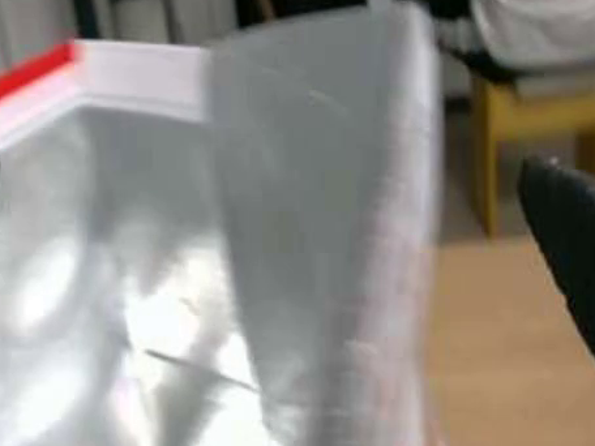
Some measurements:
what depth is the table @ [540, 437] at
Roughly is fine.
About 49 cm from the camera.
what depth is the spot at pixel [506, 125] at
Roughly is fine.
About 191 cm from the camera.
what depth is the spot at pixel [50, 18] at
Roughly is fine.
About 123 cm from the camera.
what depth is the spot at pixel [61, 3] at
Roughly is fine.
About 128 cm from the camera.
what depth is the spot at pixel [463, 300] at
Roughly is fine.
About 62 cm from the camera.
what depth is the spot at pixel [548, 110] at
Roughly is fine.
About 190 cm from the camera.
